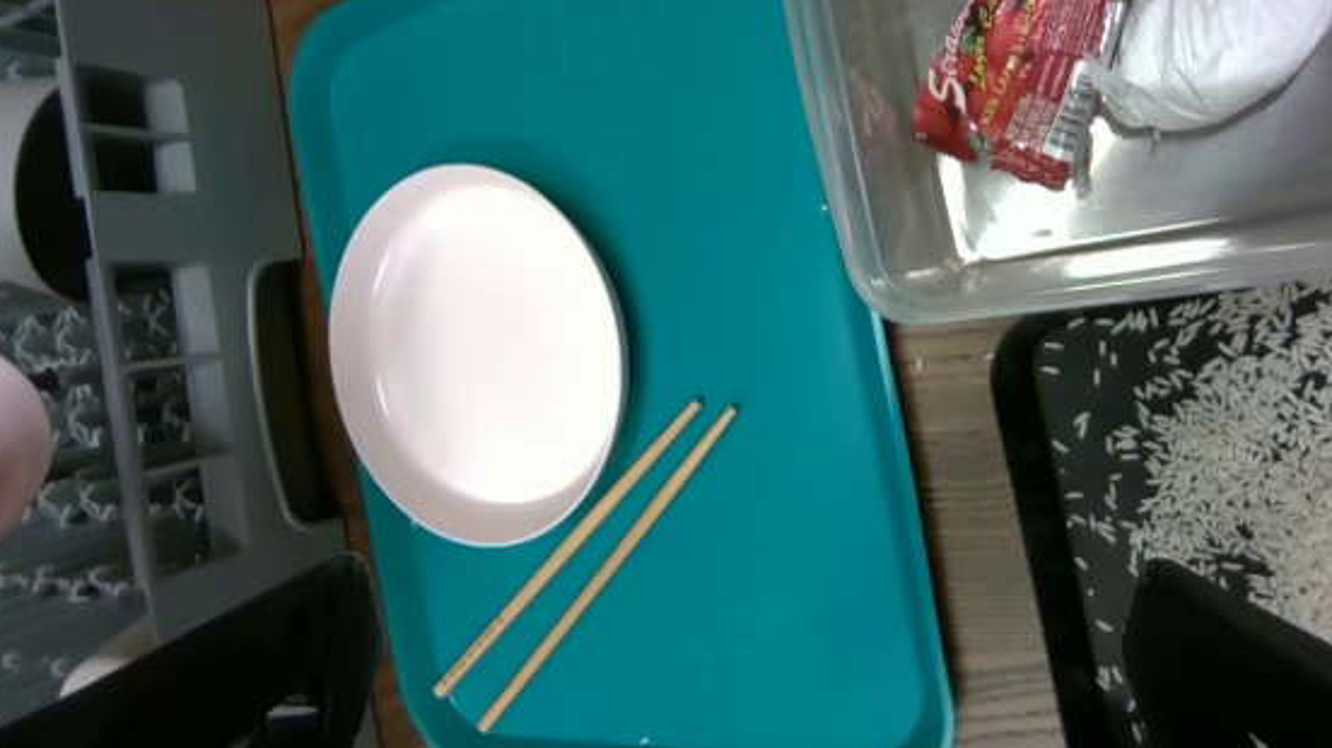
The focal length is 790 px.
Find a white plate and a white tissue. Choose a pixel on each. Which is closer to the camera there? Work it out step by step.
White plate: pixel (478, 348), depth ≈ 40.4 cm
White tissue: pixel (1229, 25), depth ≈ 22.5 cm
Compare the depths: 22.5 < 40.4
Closer: white tissue
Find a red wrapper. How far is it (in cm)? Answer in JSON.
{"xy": [1005, 102], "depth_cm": 27.1}
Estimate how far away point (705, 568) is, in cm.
36.0
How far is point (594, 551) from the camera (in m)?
0.385
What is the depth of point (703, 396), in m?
0.355
